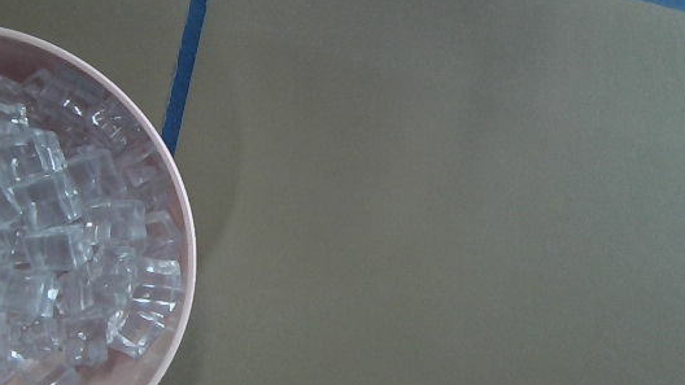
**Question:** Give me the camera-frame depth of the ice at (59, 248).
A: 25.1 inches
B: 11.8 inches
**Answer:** B

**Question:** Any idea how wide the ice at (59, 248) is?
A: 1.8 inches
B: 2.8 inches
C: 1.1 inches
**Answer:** C

